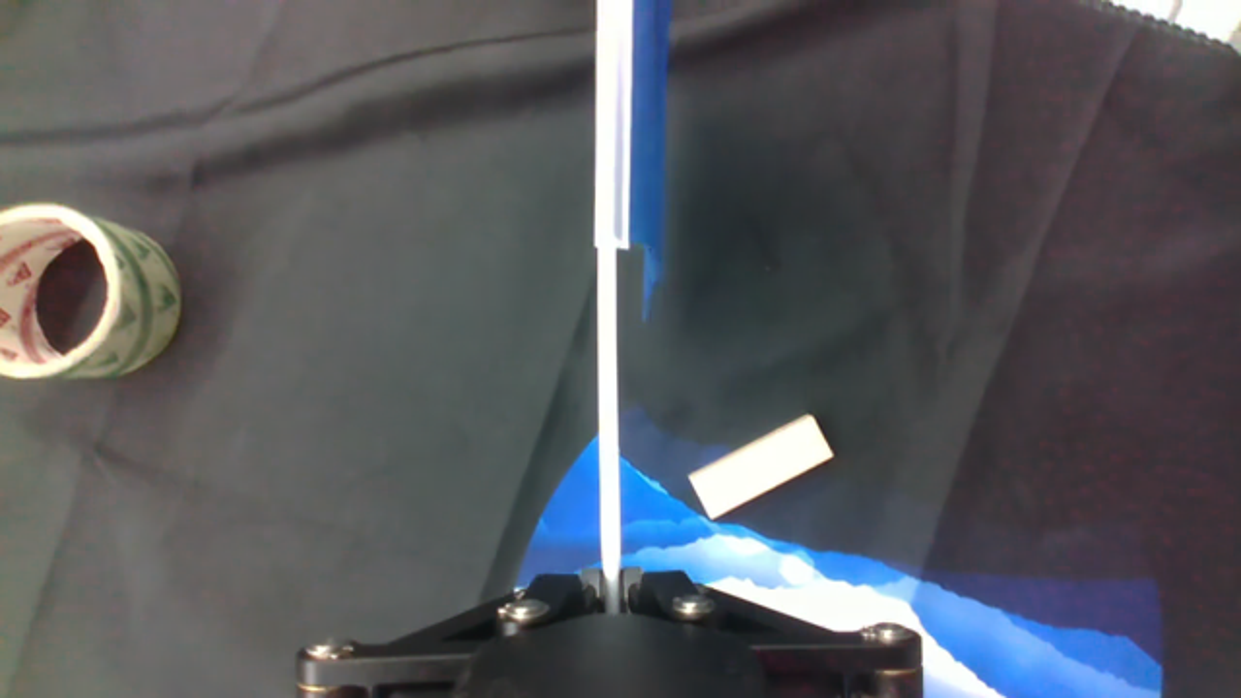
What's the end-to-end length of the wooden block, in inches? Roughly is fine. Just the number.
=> 3
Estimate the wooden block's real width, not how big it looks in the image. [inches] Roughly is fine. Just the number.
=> 1
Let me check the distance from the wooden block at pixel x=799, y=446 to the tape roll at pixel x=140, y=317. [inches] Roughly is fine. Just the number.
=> 14
